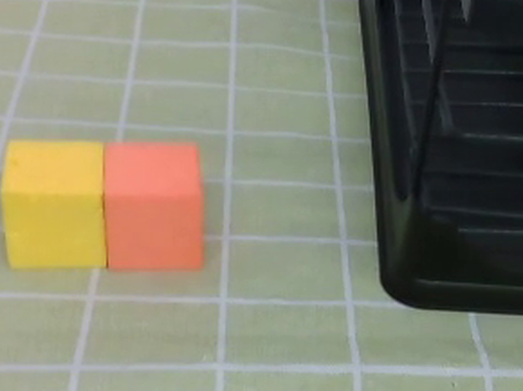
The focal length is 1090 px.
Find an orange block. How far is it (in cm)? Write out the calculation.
Location: (154, 182)
Edge pixels: (153, 143), (153, 269)
Apparent size = 269 − 143 = 126 px
Actual size ≈ 5.0 cm
Distance from the camera = focal length × actual size ÷ apparent size = 1090 × 5.0 ÷ 126 = 43.3 cm
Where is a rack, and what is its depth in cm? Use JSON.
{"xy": [493, 98], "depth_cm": 54.0}
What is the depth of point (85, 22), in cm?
58.6
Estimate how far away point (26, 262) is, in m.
0.421
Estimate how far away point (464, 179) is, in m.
0.474
